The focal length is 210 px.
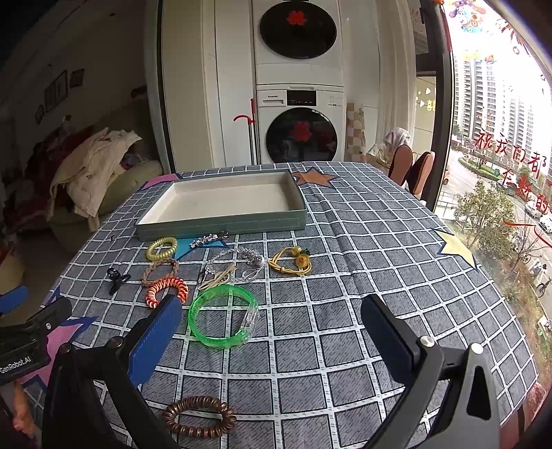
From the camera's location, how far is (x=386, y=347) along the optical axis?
7.1 centimetres

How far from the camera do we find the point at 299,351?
17.3 cm

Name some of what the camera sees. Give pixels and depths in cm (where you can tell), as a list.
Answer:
- empty tray (221,221): 31.6 cm
- green bangle (223,317)

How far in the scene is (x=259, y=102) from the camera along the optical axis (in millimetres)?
1196

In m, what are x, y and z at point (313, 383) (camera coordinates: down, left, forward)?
(0.125, -0.036, 0.146)

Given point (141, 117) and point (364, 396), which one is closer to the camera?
point (364, 396)

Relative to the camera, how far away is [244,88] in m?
1.165

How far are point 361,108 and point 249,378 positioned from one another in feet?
5.376

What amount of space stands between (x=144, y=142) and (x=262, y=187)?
122.4cm

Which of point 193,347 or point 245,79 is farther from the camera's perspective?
point 245,79

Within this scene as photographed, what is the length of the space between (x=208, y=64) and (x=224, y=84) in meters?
0.236

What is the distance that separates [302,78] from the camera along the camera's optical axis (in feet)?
3.558

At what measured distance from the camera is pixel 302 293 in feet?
0.761

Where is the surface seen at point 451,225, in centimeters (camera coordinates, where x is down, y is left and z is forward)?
(-14.9, -244.3, 209.3)

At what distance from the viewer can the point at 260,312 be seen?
21.5 cm

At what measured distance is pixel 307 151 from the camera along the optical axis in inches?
53.89

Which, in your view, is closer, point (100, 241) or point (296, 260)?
point (296, 260)

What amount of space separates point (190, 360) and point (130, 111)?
6.098 feet
